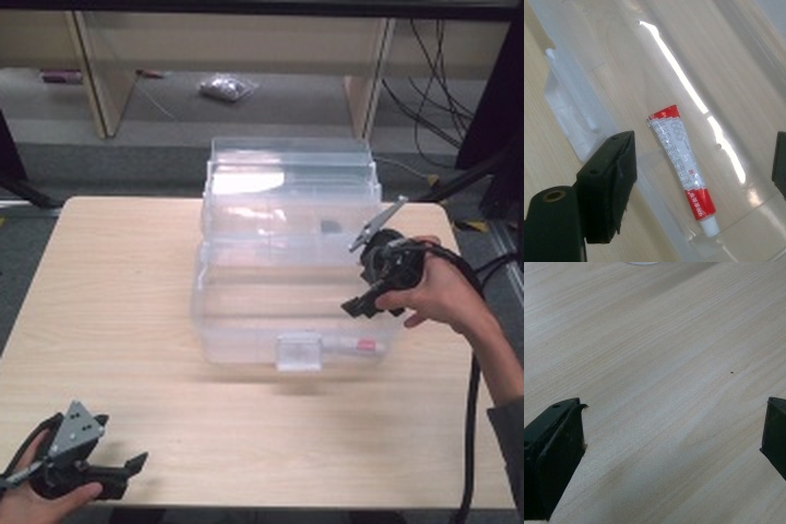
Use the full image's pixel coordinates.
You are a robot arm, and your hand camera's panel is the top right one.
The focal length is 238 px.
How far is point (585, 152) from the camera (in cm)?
18.2
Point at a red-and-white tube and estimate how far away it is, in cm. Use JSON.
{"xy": [682, 164], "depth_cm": 22.2}
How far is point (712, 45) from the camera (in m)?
0.264
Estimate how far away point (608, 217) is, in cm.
7.0
